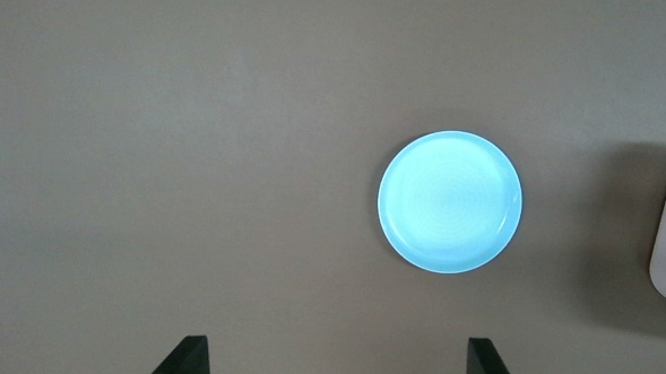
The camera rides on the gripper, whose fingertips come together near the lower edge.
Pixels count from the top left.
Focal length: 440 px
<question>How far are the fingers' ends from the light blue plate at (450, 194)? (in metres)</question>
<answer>Approximately 0.438m.</answer>
